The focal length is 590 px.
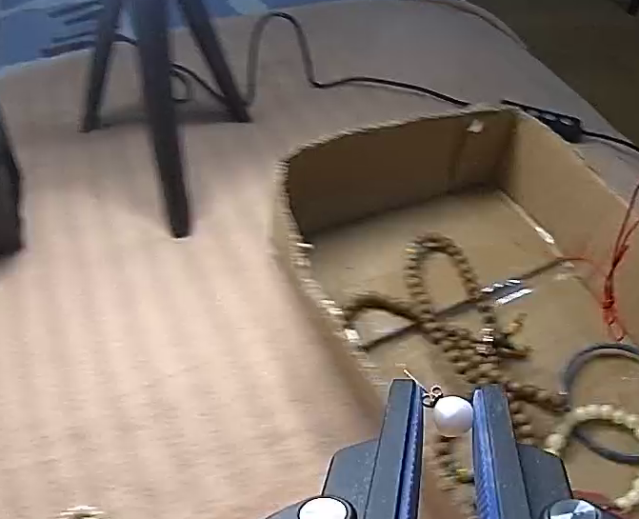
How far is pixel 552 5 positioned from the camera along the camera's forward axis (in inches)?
57.49

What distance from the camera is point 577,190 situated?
0.32 meters

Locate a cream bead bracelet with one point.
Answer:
[609,456]

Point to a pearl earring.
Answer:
[451,415]

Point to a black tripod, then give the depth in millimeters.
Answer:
(156, 32), 295 millimeters

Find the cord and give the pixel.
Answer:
[612, 289]

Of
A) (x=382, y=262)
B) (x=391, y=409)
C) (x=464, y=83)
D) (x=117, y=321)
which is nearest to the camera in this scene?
(x=391, y=409)

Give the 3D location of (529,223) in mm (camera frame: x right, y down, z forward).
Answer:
(131, -23, 352)

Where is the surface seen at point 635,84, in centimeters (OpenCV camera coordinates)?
(73.8, -42.6, 120.8)

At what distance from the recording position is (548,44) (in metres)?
1.29

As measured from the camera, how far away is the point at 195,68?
18.13 inches

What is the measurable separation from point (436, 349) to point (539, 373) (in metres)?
0.06

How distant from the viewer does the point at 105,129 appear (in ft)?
1.32

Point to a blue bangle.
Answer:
(623, 399)

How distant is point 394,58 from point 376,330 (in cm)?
29.4

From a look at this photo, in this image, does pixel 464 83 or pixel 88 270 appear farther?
pixel 464 83

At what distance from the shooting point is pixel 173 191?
0.34 metres

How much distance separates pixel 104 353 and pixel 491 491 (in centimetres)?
24.2

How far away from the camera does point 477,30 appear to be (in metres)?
0.56

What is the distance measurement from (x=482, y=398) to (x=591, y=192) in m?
0.24

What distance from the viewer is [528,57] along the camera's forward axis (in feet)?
1.76

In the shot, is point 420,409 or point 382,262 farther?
point 382,262

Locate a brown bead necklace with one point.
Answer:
(442, 270)
